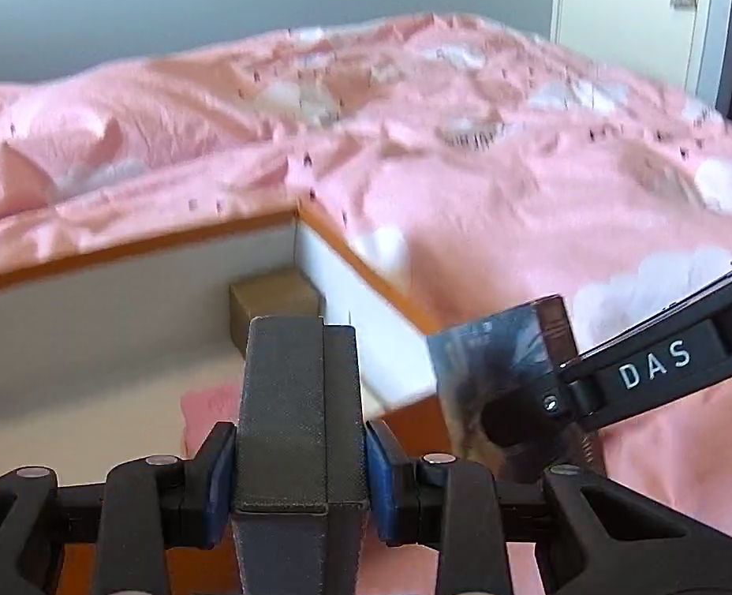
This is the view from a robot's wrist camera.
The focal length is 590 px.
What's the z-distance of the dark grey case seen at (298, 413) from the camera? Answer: The dark grey case seen at (298, 413) sits about 14.2 centimeters away.
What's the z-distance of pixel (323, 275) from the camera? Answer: Pixel (323, 275) sits about 45.1 centimeters away.
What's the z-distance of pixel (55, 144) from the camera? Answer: Pixel (55, 144) sits about 64.6 centimeters away.
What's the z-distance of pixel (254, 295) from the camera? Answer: Pixel (254, 295) sits about 44.6 centimeters away.
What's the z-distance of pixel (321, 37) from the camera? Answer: Pixel (321, 37) sits about 124.8 centimeters away.
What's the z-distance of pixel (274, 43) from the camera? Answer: Pixel (274, 43) sits about 122.7 centimeters away.
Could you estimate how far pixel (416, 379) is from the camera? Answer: That's 38.2 centimeters.
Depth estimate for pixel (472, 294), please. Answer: Roughly 46.3 centimeters.
